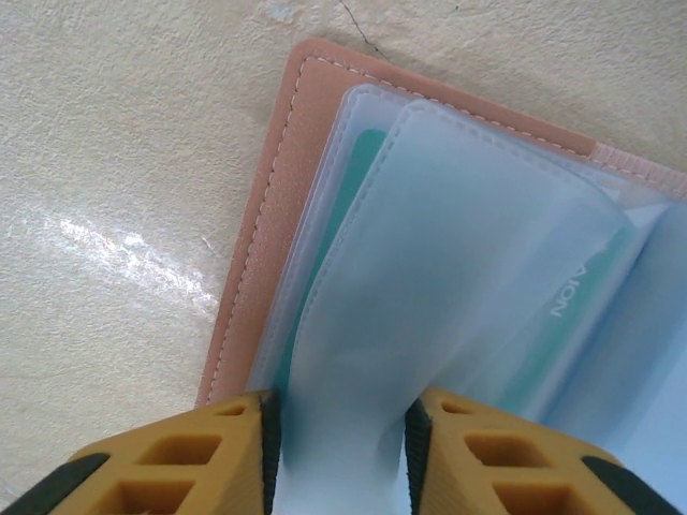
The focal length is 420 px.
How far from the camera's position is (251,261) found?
9.1 centimetres

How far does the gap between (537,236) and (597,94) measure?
29mm

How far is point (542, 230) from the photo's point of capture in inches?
3.23

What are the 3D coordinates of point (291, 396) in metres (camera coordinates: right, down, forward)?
(-0.011, 0.031, 0.093)

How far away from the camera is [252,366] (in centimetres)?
9.8

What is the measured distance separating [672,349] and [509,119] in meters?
0.060

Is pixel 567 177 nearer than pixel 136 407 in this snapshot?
Yes

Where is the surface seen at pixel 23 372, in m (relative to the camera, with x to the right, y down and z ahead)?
(-0.077, 0.029, 0.102)

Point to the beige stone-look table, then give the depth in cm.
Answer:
(129,161), 8.6 cm

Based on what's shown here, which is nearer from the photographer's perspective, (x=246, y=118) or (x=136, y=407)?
(x=246, y=118)

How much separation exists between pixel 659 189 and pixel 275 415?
0.297 feet

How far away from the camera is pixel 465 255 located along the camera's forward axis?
0.083 metres

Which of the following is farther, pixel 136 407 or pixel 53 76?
pixel 136 407

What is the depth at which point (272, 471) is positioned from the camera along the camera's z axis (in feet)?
0.281

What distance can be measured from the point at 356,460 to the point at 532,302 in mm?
52

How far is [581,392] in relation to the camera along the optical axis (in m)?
0.094

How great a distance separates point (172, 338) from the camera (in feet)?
0.322

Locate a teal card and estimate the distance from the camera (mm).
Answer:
(360, 172), 82 mm

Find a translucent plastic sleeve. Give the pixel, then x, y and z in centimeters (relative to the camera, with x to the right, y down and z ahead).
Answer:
[451,269], at (2.2, 0.3, 8.4)

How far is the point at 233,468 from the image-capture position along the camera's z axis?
61 mm
